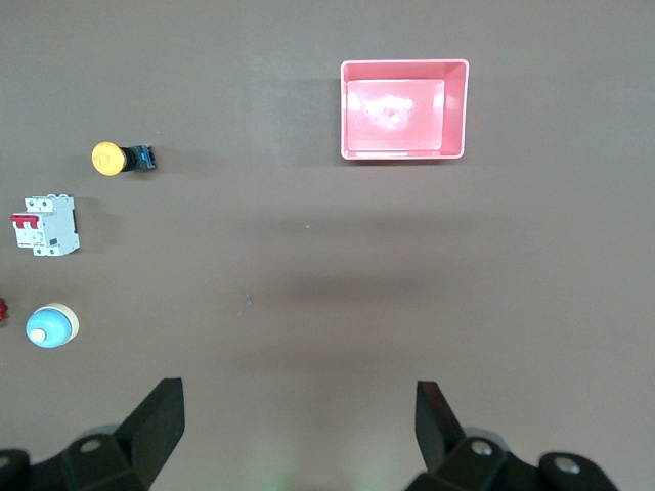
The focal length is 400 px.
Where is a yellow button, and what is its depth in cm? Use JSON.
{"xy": [107, 158], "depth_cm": 46.1}
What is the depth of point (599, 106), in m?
0.52
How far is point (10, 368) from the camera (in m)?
0.62
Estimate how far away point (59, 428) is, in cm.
64.4
